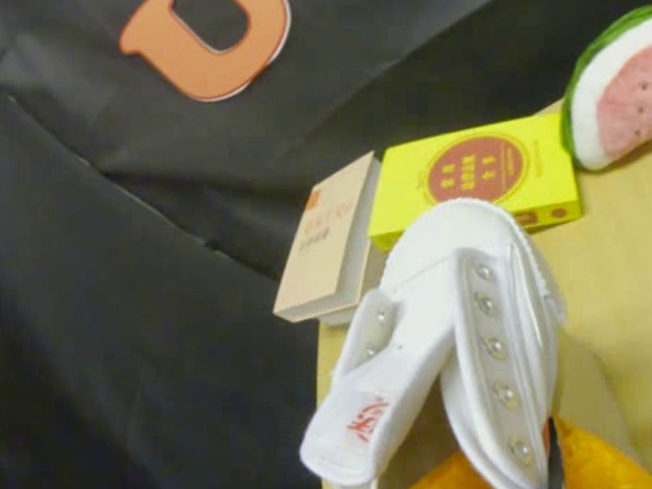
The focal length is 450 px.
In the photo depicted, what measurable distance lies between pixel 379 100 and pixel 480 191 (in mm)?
338

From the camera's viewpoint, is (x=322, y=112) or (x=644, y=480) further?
(x=322, y=112)

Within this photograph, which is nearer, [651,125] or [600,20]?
[651,125]

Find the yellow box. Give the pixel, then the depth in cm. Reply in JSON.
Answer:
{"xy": [484, 173], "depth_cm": 51.1}

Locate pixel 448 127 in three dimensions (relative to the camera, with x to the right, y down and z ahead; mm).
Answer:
(209, -239, 752)

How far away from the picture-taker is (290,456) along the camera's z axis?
956 mm

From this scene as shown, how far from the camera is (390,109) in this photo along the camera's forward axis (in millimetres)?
750

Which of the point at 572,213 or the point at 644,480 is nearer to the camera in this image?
the point at 644,480

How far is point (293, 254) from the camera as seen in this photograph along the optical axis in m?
0.735

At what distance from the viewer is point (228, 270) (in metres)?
1.062

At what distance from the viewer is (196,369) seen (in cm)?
93.9

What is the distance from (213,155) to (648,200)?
80.1cm

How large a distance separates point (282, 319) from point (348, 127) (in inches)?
21.63

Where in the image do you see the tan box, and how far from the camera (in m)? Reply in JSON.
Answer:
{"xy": [332, 242], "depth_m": 0.639}

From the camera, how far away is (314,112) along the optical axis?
78.8cm

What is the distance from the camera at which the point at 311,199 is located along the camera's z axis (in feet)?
2.625

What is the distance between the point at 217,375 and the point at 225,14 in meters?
0.804

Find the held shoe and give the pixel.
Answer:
(470, 311)

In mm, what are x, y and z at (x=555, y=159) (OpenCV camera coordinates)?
(265, -117, 463)

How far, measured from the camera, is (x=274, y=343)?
1.053m
